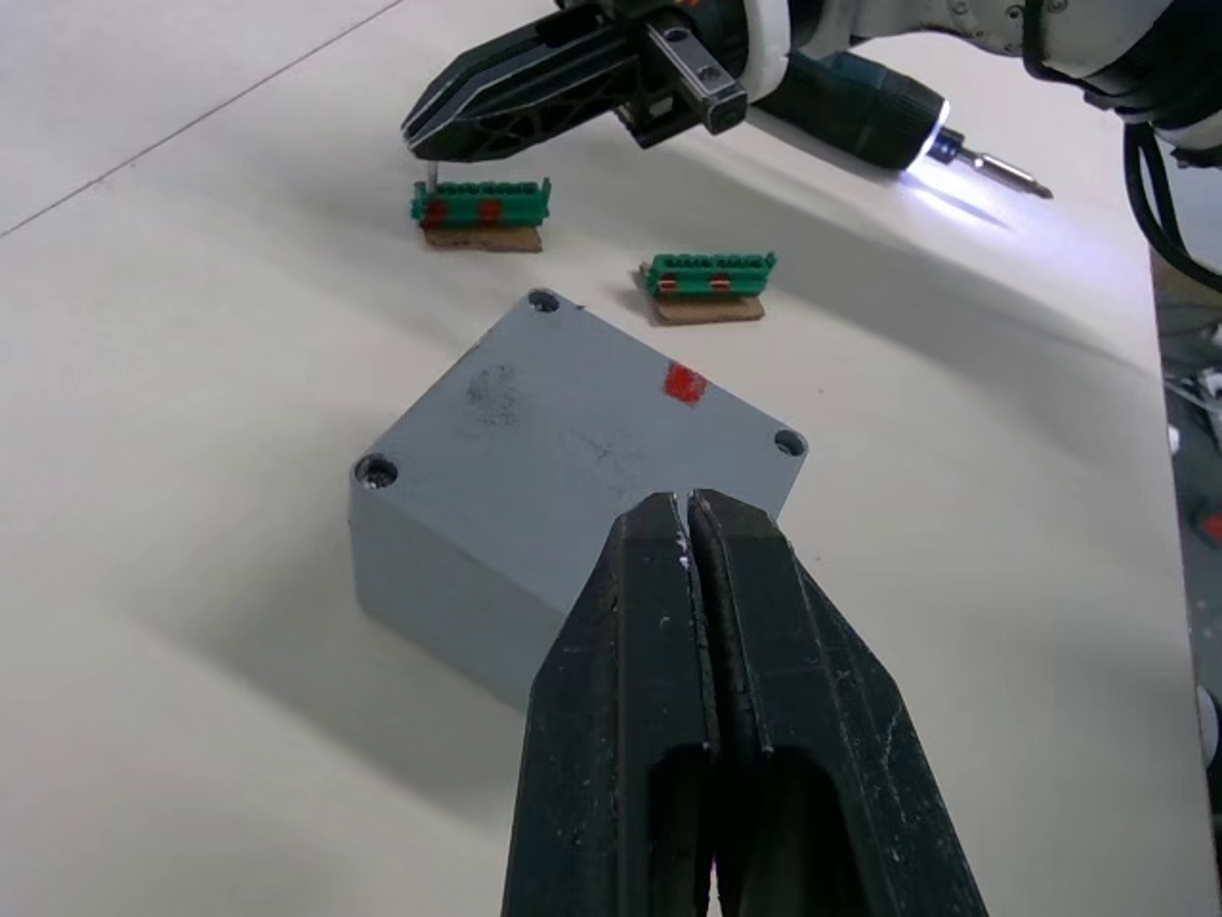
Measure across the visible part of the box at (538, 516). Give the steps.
Real size ≈ 8.3 cm
Edges: (415, 640), (686, 369)
Apparent size = √((686 - 415)² + (640 - 369)²) = 383 px
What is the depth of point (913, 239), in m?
0.328
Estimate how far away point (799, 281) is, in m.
0.284
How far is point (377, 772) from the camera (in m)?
0.147
